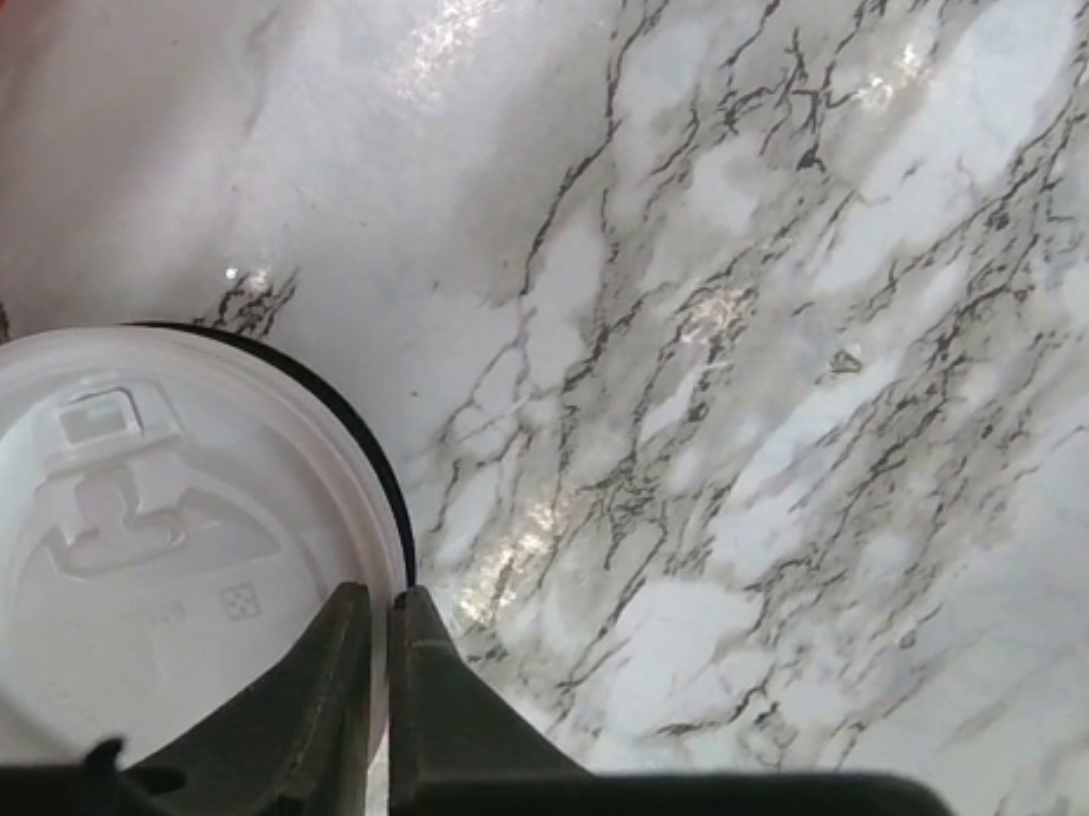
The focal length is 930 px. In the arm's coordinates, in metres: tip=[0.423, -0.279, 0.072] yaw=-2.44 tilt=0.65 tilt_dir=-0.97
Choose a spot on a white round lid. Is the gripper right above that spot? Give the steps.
White round lid: pixel (109, 538)
Going straight down, the gripper lands at: (379, 576)
Error right in the picture ~ -0.050 m
Error up in the picture ~ 0.004 m
Picture right, in the arm's axes = (cos(yaw), sin(yaw)) = (cos(-2.44), sin(-2.44)) = (-0.764, -0.645)
Picture up, in the arm's axes = (-sin(yaw), cos(yaw)) = (0.645, -0.764)
Move = error right * picture right + error up * picture up = -0.050 * (-0.764, -0.645) + 0.004 * (0.645, -0.764) = (0.041, 0.029) m
Goal = tip + move = (0.423, -0.279) + (0.041, 0.029) = (0.464, -0.250) m
Distance to move = sqrt(0.041**2 + 0.029**2) = 0.050 m
Lined up (within 0.02 m)? 0.050 >= 0.02, so no
